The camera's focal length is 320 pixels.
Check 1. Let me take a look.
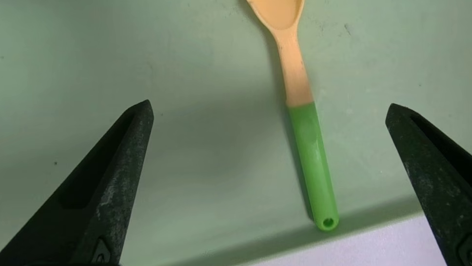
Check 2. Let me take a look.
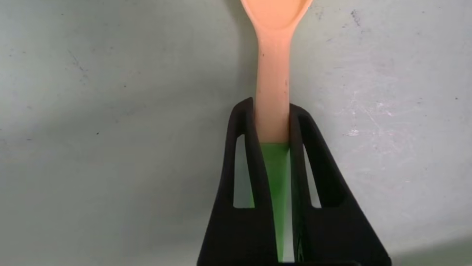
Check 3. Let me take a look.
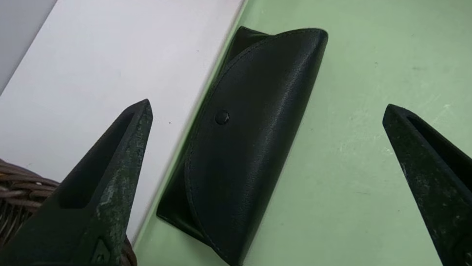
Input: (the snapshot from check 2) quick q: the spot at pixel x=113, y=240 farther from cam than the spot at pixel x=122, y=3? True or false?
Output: true
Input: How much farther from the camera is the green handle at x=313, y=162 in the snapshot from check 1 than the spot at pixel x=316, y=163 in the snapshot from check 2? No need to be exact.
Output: 74 millimeters
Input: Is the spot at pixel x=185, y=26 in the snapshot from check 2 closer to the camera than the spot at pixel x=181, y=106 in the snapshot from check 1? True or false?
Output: true
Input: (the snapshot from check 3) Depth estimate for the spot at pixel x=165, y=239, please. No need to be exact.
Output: roughly 241 millimeters
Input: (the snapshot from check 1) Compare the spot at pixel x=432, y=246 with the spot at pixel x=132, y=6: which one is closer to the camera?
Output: the spot at pixel x=132, y=6
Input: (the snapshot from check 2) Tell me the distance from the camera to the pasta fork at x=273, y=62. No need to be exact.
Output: roughly 108 millimeters
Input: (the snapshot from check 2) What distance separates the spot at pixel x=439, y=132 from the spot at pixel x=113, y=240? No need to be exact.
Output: roughly 149 millimeters
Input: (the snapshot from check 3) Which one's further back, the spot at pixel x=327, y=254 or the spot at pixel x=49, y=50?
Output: the spot at pixel x=49, y=50
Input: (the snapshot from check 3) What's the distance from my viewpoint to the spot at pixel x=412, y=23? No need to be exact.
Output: roughly 256 millimeters
